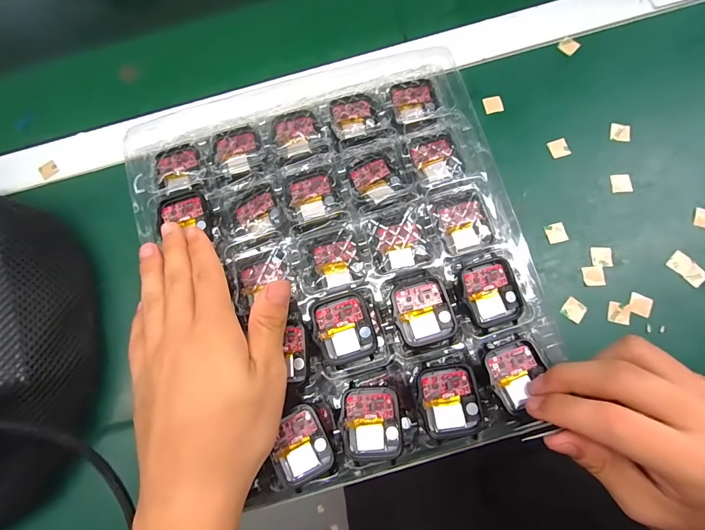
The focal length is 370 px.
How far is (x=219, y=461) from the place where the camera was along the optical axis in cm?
18.7

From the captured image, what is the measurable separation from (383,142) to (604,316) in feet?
0.695

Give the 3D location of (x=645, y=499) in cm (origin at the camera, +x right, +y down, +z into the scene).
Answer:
(15.2, 12.2, 19.5)

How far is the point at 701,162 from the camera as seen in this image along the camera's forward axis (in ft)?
0.986

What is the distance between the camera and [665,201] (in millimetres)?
299

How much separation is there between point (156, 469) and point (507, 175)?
0.316 m

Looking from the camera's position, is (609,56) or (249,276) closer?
(249,276)

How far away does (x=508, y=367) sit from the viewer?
0.794 feet

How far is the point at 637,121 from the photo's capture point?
1.026ft

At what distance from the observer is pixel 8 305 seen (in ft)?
0.812

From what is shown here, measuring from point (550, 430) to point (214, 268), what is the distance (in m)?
0.223

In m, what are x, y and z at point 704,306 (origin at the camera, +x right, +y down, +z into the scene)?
(0.262, 0.031, 0.278)

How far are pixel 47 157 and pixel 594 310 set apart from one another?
1.565ft

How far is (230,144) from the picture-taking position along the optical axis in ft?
0.981

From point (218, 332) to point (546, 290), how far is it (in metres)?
0.236

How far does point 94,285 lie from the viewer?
11.72 inches

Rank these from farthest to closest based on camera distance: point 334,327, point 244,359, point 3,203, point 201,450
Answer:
point 3,203
point 334,327
point 244,359
point 201,450

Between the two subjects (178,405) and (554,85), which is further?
(554,85)

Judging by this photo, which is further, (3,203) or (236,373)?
(3,203)

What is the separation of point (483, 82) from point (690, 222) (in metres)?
0.199

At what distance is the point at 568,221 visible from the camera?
0.300m

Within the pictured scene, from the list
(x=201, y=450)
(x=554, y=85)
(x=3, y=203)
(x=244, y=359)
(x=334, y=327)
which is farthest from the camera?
(x=554, y=85)

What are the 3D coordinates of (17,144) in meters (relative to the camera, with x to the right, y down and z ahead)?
(-0.303, -0.109, 0.338)
